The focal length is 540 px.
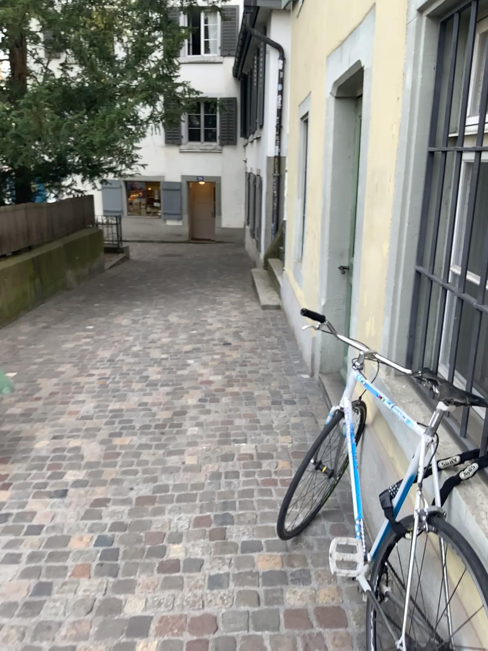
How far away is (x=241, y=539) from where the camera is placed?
2.37 meters

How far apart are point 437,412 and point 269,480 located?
1546mm

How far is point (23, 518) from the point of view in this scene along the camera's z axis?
2572 mm

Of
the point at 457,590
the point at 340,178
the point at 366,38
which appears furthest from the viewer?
the point at 340,178

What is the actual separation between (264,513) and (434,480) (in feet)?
3.84

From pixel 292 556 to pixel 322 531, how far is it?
0.21m

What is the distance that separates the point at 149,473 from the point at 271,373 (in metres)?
1.75

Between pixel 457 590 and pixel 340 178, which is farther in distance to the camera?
pixel 340 178

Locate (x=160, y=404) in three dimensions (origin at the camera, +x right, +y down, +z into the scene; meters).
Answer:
(-0.60, 0.63, 3.95)

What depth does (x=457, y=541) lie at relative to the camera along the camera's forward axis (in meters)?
1.48

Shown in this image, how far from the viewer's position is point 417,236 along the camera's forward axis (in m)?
2.12

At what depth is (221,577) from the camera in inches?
84.0

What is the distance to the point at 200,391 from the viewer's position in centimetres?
417

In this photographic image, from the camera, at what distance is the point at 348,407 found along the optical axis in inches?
88.7

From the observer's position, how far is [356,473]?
8.26 feet

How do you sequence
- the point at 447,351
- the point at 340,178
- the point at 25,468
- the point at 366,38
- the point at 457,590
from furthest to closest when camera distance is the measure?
the point at 340,178, the point at 25,468, the point at 366,38, the point at 447,351, the point at 457,590

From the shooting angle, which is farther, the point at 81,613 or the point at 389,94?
the point at 389,94

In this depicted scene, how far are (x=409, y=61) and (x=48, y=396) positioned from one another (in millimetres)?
3418

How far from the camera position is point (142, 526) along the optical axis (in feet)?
8.15

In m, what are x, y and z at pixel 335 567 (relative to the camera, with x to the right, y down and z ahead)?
(0.33, 0.88, 1.92)

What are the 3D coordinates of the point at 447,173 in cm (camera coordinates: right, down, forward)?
(71, -50, 188)

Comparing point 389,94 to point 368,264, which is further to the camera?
point 368,264

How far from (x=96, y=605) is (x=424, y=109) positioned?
220 centimetres
